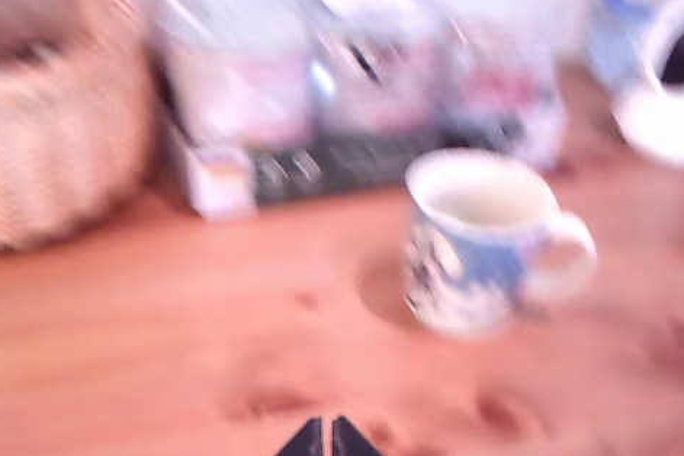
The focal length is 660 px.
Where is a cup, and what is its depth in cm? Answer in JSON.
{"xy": [487, 218], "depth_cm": 42.5}
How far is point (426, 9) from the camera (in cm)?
49.4
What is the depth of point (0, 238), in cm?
43.6
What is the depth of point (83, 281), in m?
0.434
